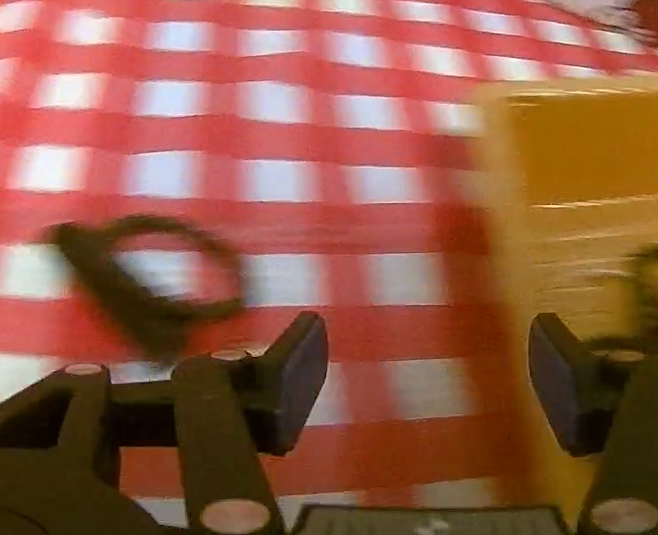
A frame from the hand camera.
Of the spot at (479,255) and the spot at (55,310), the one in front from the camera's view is the spot at (55,310).
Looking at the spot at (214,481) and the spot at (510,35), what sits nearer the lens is the spot at (214,481).
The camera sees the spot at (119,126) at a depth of 32cm.
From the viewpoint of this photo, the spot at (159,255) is 28cm away.
